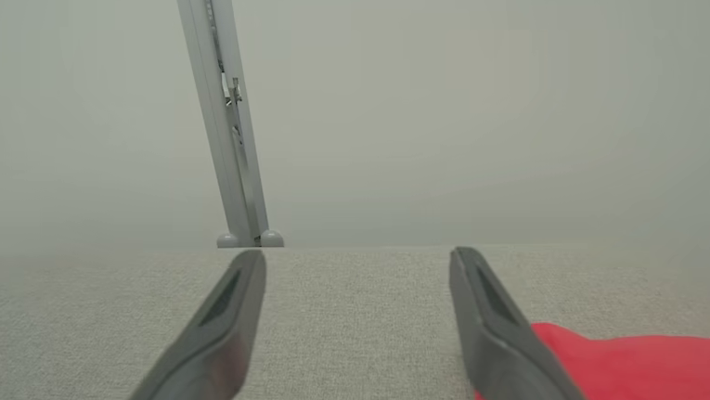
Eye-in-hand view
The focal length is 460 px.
| distance camera to the surface at (362,77) | 67.8 centimetres |
| camera range to the surface at (40,302) | 40.8 centimetres |
| depth difference (the surface at (558,342) farther than the surface at (632,397)) | 4.8 centimetres |
| lens-to-surface at (197,392) distance | 7.2 centimetres |
| depth at the surface at (120,47) | 68.8 centimetres |
| the surface at (98,60) depth (from camera) | 69.8 centimetres |
| range the surface at (197,392) to the surface at (98,60) | 76.4 centimetres |
